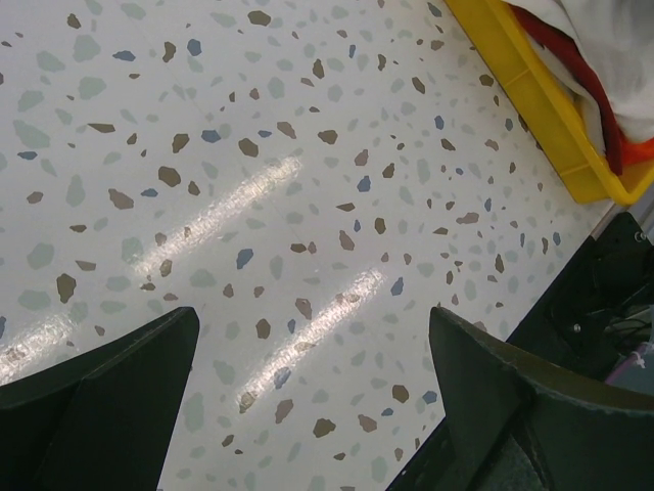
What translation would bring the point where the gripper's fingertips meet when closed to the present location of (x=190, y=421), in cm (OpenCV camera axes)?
(-10.0, 10.6, 15.0)

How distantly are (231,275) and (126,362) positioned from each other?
233 millimetres

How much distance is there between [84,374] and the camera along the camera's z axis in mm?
83

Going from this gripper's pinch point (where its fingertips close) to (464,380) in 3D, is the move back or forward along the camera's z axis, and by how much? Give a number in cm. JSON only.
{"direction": "back", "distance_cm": 3.9}

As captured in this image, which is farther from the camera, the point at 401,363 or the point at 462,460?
the point at 401,363

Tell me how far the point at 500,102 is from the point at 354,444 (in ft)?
1.329

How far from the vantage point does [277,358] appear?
1.079 feet

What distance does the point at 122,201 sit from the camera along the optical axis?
0.304 metres

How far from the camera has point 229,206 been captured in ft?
1.095

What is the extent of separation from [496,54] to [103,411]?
49.9 cm

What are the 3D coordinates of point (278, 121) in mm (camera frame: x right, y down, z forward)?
(-50, -116, 362)

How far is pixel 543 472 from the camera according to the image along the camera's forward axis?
0.070 metres

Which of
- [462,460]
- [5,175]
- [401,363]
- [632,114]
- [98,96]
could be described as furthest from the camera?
[632,114]

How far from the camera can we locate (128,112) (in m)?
0.315

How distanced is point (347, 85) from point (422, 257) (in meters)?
0.186

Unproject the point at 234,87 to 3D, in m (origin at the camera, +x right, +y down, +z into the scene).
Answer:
(-0.088, -0.143, 0.351)

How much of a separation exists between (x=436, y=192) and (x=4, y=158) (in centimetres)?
36.7

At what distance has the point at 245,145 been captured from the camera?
1.137ft

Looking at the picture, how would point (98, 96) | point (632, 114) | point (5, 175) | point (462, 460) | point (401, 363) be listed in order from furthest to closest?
point (632, 114) > point (401, 363) > point (98, 96) > point (5, 175) > point (462, 460)

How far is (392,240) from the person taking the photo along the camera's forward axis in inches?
15.19

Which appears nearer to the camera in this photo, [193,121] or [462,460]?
[462,460]

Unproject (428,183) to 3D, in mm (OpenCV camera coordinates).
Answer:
(98, -67, 411)

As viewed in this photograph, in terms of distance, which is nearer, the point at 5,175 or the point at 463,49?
the point at 5,175

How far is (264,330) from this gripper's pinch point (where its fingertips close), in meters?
0.192

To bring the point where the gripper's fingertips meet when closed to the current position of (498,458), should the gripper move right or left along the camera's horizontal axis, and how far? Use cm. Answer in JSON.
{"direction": "right", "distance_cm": 4.5}

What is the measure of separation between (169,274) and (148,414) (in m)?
0.218

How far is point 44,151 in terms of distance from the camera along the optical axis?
11.42 inches
